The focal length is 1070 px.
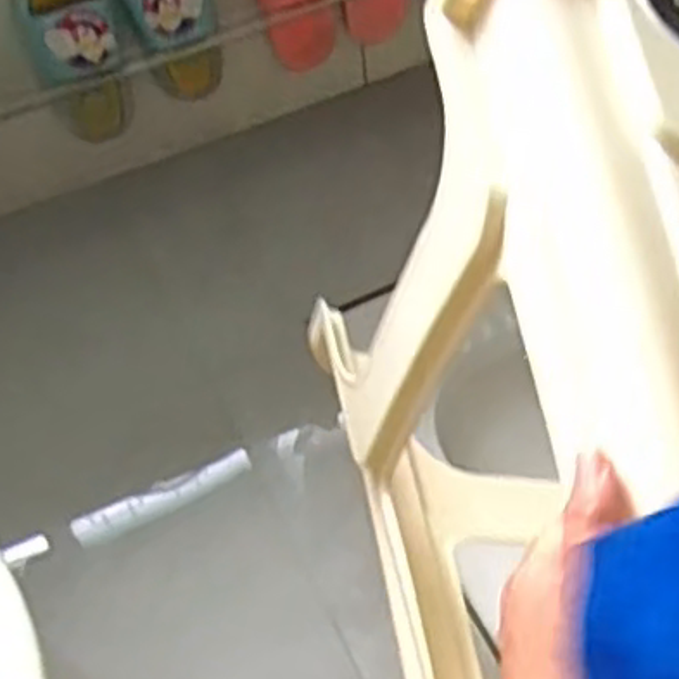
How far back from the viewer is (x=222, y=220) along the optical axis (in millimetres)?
1271

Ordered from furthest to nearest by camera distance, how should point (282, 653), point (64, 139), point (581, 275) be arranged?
point (64, 139), point (282, 653), point (581, 275)

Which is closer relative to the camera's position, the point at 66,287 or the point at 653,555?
the point at 653,555

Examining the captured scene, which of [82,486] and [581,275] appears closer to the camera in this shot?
[581,275]

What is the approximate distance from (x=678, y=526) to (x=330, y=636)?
2.171 ft

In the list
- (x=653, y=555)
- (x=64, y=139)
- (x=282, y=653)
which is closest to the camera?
(x=653, y=555)

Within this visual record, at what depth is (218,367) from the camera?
125.7cm

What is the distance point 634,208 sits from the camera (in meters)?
0.452

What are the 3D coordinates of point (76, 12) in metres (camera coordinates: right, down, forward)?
(-0.249, -0.310, 1.059)

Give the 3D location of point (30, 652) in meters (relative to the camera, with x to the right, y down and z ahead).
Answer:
(-0.202, 0.205, 0.709)

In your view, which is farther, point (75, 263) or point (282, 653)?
point (75, 263)

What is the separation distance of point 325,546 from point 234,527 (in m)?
0.084

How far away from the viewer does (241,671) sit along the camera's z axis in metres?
0.917

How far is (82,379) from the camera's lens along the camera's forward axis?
4.062ft

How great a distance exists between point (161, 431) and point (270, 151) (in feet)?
1.144

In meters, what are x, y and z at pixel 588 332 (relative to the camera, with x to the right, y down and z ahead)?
(0.105, -0.003, 0.445)

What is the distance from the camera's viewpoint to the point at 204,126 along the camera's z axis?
1.249 meters

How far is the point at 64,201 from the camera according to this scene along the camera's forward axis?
1239mm

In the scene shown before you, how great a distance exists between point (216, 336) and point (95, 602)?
42.0cm

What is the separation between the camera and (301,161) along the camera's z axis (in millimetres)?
1260

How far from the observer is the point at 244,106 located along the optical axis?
125.3 cm

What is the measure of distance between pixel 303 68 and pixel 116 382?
1.366 feet

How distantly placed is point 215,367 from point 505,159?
790mm
